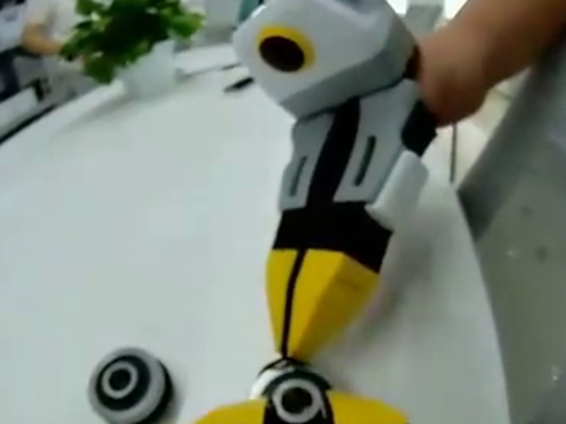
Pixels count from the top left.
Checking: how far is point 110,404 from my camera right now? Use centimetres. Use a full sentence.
In this image, the depth of point 110,404 is roughly 11.5 centimetres.
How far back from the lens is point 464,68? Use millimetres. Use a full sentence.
The camera sees point 464,68 at a depth of 149 millimetres.
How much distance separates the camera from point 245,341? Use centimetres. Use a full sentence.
The range from the camera to point 245,341 is 16.2 centimetres.
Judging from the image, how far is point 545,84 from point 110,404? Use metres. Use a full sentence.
Point 110,404 lies at a distance from point 545,84 of about 0.346 metres.
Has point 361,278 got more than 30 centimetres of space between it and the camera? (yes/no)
no
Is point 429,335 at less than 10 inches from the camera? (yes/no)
yes
